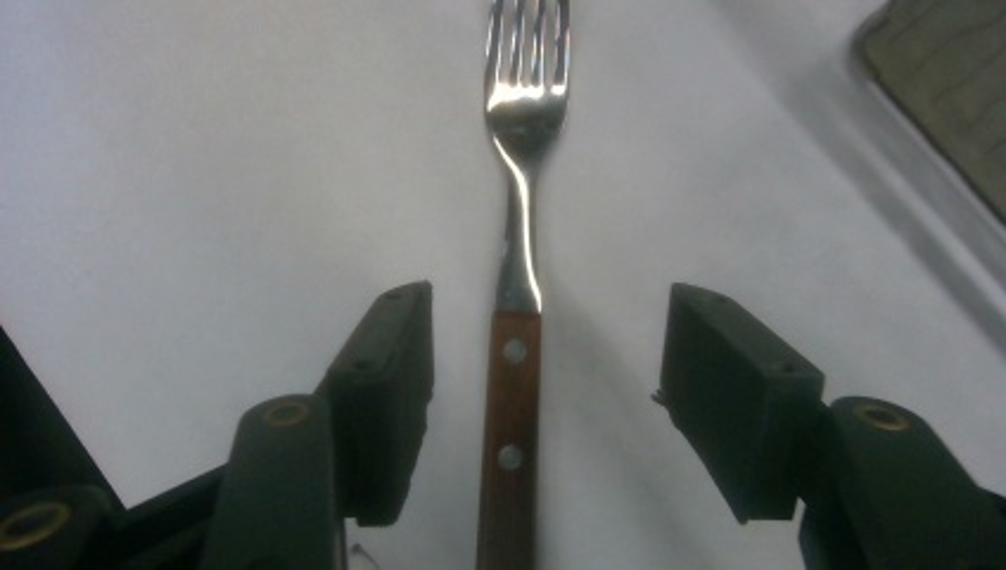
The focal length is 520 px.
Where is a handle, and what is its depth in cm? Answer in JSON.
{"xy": [508, 445], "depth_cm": 13.4}
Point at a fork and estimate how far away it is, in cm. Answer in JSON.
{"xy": [525, 55], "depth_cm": 15.2}
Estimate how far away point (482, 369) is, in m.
0.144
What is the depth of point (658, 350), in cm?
14.3
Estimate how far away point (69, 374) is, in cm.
14.7
